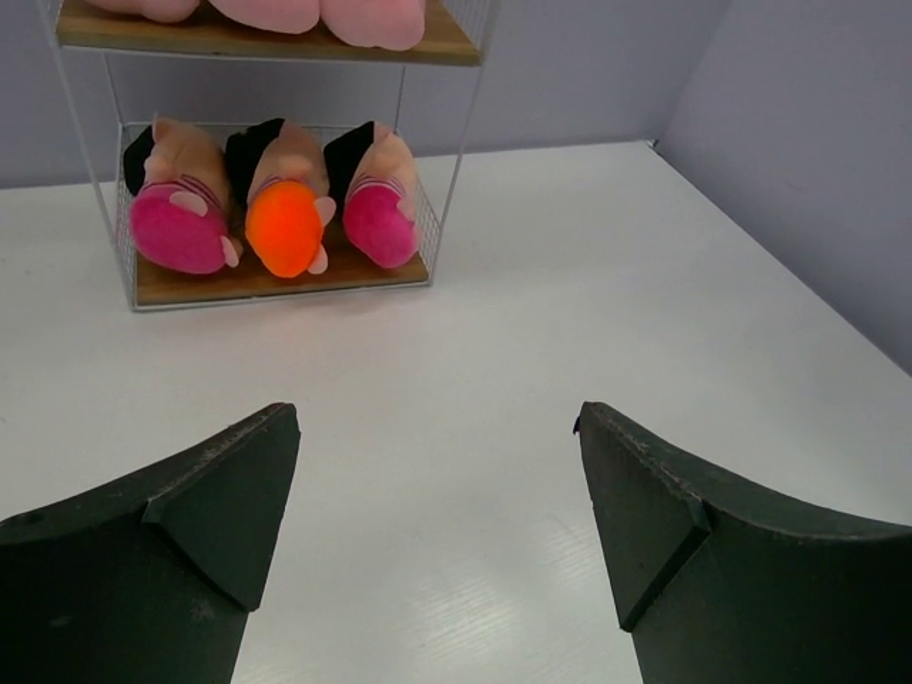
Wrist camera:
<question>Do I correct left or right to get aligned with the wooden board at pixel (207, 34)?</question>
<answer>left</answer>
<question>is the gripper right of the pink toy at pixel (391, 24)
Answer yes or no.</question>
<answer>yes</answer>
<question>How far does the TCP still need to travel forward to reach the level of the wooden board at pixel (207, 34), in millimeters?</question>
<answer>320 mm</answer>
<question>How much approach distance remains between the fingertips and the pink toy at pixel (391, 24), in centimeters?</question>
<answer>33.5 cm</answer>
